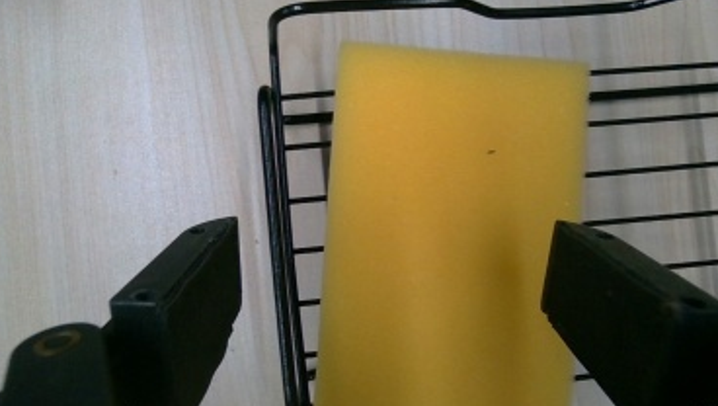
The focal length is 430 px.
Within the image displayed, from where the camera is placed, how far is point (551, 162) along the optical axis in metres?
0.117

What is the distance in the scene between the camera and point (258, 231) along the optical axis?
0.176 m

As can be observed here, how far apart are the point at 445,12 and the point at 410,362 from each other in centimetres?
14.6

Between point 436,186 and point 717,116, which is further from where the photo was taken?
point 717,116

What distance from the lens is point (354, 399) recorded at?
11.2 centimetres

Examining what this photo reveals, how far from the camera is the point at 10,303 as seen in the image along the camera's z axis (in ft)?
0.551

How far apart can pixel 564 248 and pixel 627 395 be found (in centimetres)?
2.8

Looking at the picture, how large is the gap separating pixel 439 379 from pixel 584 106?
8.5 cm

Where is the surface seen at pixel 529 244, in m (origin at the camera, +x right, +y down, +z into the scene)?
(0.046, 0.011, 0.116)

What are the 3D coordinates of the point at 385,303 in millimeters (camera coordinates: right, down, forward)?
(7, 27, 112)

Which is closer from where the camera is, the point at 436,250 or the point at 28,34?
the point at 436,250

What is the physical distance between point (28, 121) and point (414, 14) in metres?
0.168

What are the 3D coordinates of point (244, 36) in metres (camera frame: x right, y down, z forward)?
(-0.048, -0.070, 0.179)

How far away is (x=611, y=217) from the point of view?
0.186 m

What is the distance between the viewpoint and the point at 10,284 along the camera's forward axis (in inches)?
6.62

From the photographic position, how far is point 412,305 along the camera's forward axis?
11.2 cm

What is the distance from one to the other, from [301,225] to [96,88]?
102 mm

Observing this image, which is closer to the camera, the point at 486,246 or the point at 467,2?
the point at 486,246

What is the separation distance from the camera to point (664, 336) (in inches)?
2.50

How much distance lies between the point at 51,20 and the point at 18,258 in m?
0.099

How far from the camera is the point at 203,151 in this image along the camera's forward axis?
0.176m
